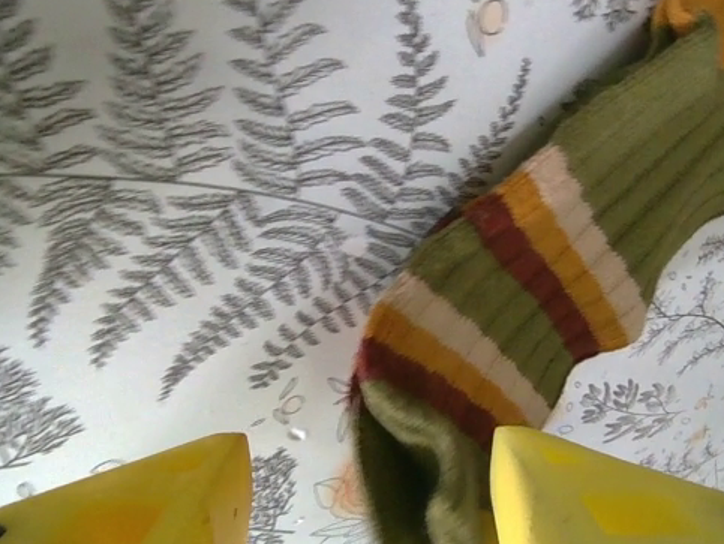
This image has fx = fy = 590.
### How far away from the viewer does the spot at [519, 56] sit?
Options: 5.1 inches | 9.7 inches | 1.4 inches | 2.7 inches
5.1 inches

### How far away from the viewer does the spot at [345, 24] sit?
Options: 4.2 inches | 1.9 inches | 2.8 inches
4.2 inches

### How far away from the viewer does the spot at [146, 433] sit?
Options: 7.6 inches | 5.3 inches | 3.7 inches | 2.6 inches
5.3 inches

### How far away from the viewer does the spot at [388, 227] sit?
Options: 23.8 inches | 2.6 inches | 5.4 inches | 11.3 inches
5.4 inches

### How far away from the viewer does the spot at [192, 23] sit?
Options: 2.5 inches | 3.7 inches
3.7 inches

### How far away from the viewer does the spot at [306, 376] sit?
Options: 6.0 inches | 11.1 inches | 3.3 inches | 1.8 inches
6.0 inches

